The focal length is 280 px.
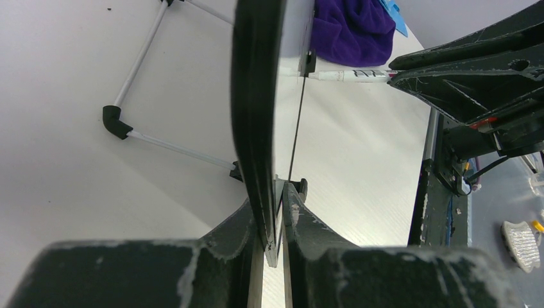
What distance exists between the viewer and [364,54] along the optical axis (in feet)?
1.40

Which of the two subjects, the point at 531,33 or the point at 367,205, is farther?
the point at 367,205

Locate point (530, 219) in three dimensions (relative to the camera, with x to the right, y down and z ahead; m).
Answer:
(0.625, 0.160, 0.675)

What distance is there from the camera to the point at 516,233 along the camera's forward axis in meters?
0.55

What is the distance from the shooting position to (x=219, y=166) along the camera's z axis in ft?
0.76

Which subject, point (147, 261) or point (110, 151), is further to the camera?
point (110, 151)

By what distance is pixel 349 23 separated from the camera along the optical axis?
41.2 centimetres

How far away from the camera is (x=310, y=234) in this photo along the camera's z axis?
3.16 inches

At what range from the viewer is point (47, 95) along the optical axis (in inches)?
6.98

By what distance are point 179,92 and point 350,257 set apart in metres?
0.23

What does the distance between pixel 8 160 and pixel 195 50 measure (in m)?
0.16

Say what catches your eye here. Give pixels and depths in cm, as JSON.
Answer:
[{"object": "marker", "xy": [349, 76], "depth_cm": 22.9}]

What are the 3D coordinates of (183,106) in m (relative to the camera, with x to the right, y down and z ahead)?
(-0.078, -0.041, 0.232)

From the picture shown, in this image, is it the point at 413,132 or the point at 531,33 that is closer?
the point at 531,33

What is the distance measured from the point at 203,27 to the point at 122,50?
0.09 meters

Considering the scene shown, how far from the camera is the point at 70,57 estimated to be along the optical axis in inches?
7.59

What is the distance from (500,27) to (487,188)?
49.7 cm

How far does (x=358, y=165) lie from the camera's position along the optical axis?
0.34 m
